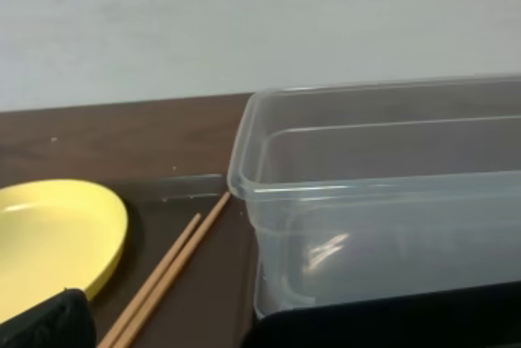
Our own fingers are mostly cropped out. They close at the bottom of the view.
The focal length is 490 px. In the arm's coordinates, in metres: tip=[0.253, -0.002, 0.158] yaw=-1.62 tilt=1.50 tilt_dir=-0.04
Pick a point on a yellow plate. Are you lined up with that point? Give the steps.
Yellow plate: pixel (21, 244)
Spot straight below the gripper: below the picture
Offset right in the picture ≈ -0.256 m
Offset up in the picture ≈ 0.234 m
Picture right, in the arm's axes = (cos(yaw), sin(yaw)) = (cos(-1.62), sin(-1.62)) = (-0.049, -0.999)
Picture up, in the arm's axes = (-sin(yaw), cos(yaw)) = (0.999, -0.049)
Move = offset right × picture right + offset up × picture up = -0.256 × (-0.049, -0.999) + 0.234 × (0.999, -0.049) = (0.246, 0.244) m
New position = tip + move = (0.253, -0.002) + (0.246, 0.244) = (0.499, 0.242) m
Length of the move = √(0.246² + 0.244²) = 0.346 m
Lined up (within 0.02 m)? 0.346 ≥ 0.02, so no
